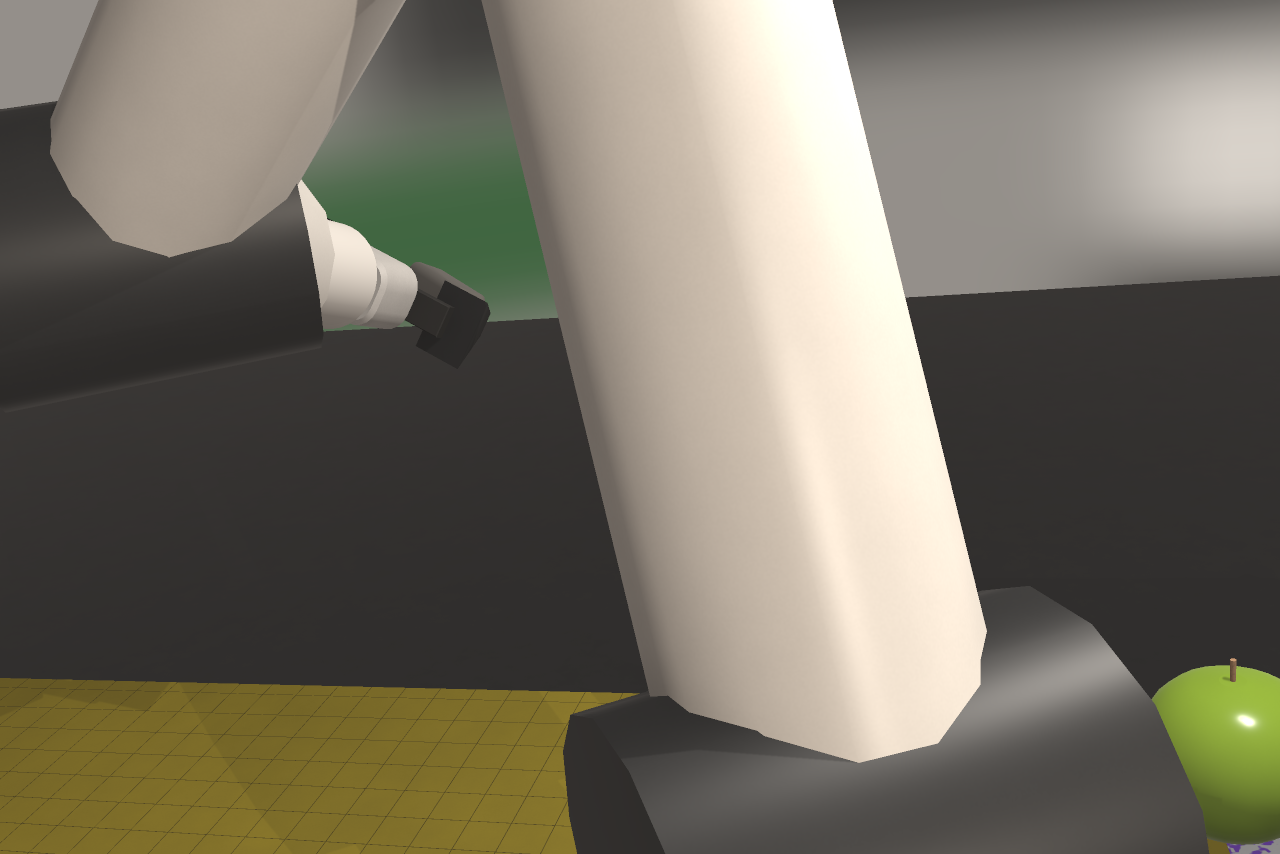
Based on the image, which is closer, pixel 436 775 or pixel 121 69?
pixel 121 69

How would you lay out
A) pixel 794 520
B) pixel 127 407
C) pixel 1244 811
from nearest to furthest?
pixel 794 520 < pixel 1244 811 < pixel 127 407

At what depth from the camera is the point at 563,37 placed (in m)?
0.29

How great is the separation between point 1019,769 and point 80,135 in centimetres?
34.2

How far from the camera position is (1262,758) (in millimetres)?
563

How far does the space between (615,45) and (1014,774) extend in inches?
6.86

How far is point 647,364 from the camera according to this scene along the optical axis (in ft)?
0.95

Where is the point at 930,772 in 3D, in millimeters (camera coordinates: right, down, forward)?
(60, 71, 280)

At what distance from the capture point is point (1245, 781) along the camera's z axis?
1.849 feet

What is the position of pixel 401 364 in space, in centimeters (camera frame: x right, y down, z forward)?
(-89.4, -23.4, 507.4)

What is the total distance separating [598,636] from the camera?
2.79 meters

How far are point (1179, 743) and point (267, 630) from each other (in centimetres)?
267.5

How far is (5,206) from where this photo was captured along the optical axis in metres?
0.44

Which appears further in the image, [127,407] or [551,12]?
[127,407]

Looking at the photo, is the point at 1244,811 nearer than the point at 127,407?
Yes

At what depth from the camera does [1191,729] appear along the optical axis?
0.58m

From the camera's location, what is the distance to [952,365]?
4214mm

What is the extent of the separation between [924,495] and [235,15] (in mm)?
241

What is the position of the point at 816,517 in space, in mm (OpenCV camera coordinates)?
(37, 19, 282)

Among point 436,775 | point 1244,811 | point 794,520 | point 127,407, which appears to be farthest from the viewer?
point 127,407

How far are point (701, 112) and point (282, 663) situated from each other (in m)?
2.74

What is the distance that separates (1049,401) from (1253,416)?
531 mm

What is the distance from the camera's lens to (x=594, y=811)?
320 millimetres
